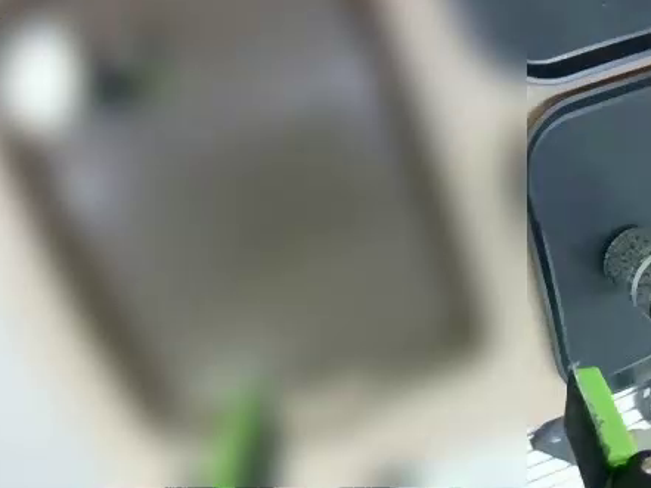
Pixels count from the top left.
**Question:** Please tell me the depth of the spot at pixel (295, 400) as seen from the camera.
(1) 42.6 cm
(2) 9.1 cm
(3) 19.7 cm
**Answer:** (1) 42.6 cm

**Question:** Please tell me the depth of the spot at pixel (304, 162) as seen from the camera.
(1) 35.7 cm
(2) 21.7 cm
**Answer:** (1) 35.7 cm

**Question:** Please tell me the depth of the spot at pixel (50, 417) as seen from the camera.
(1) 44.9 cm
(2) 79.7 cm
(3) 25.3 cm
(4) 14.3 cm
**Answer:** (1) 44.9 cm

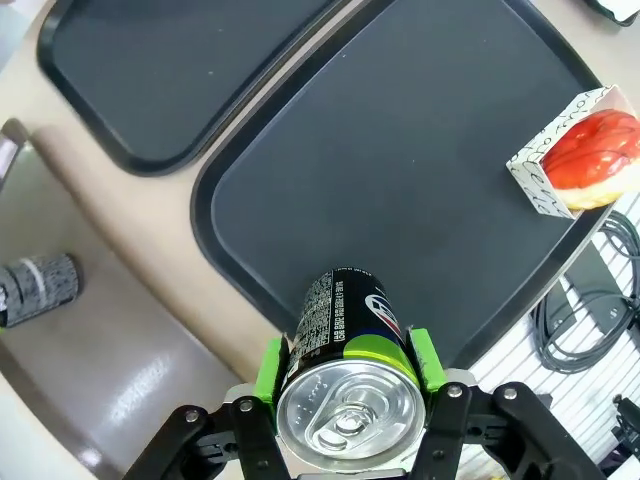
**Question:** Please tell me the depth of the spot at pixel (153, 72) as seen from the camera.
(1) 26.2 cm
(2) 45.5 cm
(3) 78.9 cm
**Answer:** (1) 26.2 cm

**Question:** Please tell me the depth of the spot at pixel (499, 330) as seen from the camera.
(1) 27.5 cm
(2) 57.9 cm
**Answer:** (1) 27.5 cm

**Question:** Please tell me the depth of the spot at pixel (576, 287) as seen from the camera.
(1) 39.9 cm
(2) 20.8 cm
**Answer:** (1) 39.9 cm

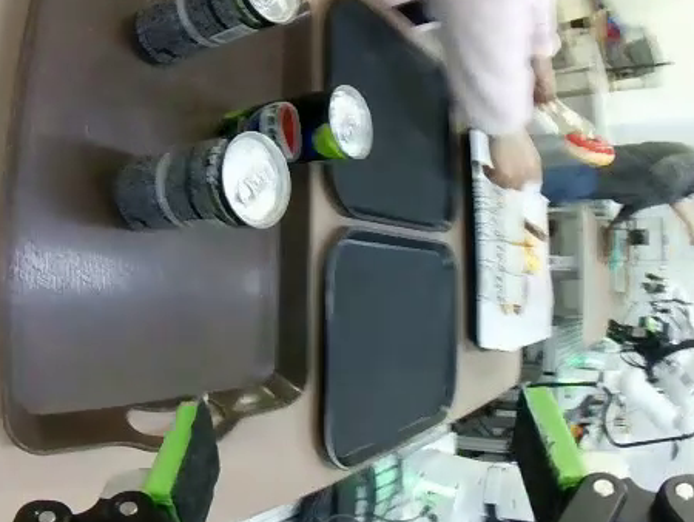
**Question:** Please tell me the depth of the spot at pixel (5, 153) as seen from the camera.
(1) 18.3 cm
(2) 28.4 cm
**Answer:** (2) 28.4 cm

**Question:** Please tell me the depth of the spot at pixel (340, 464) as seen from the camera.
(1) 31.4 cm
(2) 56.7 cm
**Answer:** (2) 56.7 cm

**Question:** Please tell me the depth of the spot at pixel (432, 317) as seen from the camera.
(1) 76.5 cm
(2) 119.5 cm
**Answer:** (1) 76.5 cm

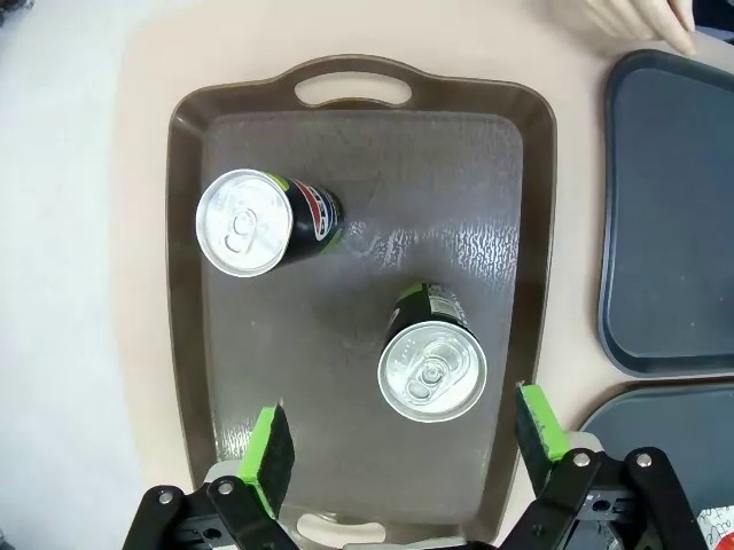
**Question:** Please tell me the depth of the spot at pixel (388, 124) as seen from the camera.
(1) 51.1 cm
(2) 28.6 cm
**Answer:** (2) 28.6 cm

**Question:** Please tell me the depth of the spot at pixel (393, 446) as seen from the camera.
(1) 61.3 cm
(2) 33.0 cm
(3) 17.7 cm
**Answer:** (2) 33.0 cm

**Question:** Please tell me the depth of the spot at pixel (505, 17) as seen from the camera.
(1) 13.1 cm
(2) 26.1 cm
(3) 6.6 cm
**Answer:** (2) 26.1 cm

